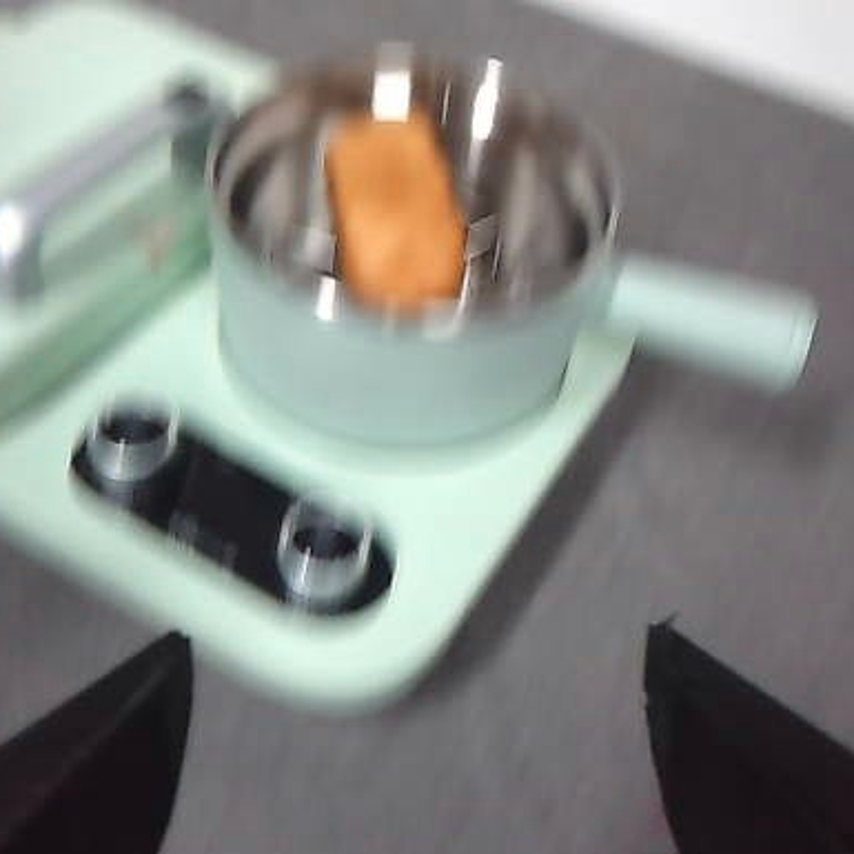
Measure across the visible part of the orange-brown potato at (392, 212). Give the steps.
Actual size ≈ 4.7 cm
Endpoints: (335, 220), (458, 204)
Size in pixels = sqrt((458 - 335)^2 + (220 - 204)^2) = 124 px
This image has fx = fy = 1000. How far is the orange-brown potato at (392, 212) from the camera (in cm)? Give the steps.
Distance = focal length * actual size / size in pixels = 1000 * 4.7 / 124 = 37.9 cm
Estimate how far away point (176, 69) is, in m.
0.483
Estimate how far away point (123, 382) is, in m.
0.406
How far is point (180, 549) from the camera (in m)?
0.360
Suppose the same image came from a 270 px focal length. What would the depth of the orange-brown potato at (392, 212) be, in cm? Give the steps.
Distance = focal length * actual size / size in pixels = 270 * 4.7 / 124 = 10.2 cm
